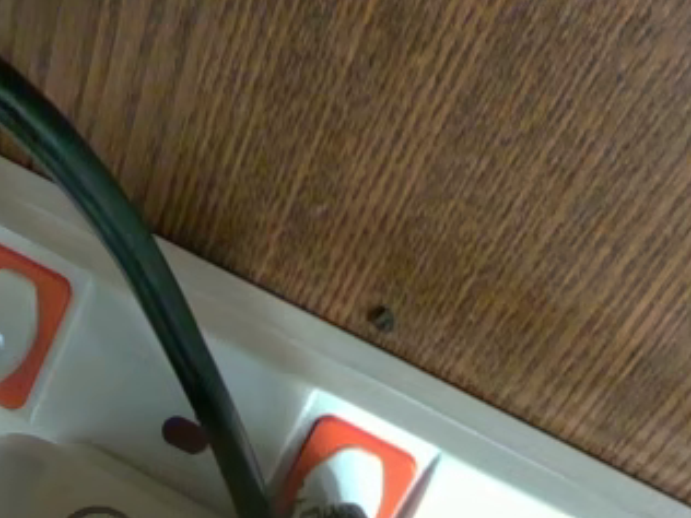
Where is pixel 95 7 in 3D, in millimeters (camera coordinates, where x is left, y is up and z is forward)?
(38, 38, 106)

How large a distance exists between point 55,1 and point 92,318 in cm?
4.9

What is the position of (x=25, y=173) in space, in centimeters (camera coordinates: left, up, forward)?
(5.1, 1.4, 11.2)

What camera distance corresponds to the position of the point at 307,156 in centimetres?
10.8

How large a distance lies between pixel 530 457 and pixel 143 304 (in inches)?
2.42

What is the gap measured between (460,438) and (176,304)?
1.80 inches

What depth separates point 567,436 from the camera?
0.383ft

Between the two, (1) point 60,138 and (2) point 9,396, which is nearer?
(1) point 60,138

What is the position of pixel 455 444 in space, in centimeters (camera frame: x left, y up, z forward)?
(-1.6, -2.7, 10.1)

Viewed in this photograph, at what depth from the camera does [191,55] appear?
106 mm

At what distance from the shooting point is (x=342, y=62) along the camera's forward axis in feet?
0.334

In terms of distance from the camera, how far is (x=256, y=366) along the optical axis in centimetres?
9.8

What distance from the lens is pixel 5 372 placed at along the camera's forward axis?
0.103 meters

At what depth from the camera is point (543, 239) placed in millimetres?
105

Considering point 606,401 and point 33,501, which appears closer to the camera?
point 33,501

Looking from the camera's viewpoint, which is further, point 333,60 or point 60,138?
point 333,60

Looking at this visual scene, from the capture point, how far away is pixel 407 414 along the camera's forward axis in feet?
0.335

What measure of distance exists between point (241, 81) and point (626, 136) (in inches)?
2.17

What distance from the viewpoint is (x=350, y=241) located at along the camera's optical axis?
112 millimetres

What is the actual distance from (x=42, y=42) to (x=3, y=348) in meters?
0.048

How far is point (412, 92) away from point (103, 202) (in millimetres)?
46
